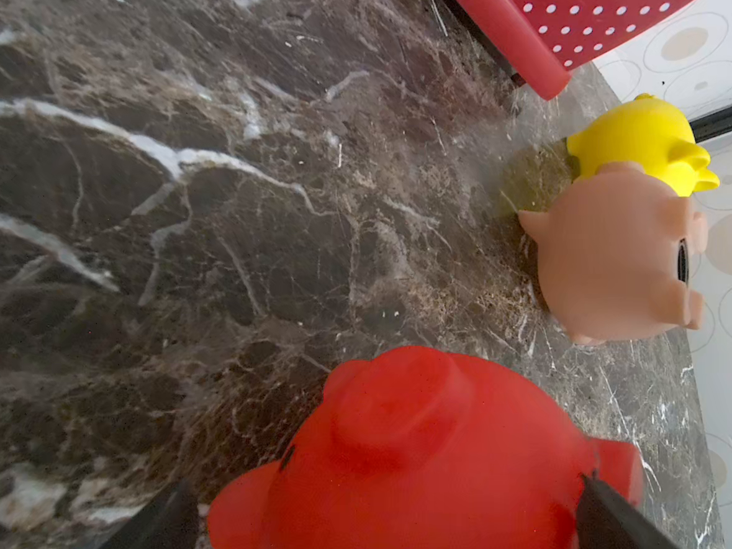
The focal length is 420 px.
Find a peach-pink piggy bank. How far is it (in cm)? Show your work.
Pixel: (619, 233)
Endpoints: (597, 171), (648, 336)
Size in pixels = sqrt((648 - 597)^2 + (336 - 171)^2) = 173 px
True size ≈ 11.0 cm
Depth = focal length * true size / size in pixels = 420 * 11.0 / 173 = 26.7 cm
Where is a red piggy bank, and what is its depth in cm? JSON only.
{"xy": [403, 531], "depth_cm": 8.6}
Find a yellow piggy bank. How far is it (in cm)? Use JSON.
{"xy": [644, 130], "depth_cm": 39.0}
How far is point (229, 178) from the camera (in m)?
0.17
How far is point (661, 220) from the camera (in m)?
0.26
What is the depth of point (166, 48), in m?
0.16
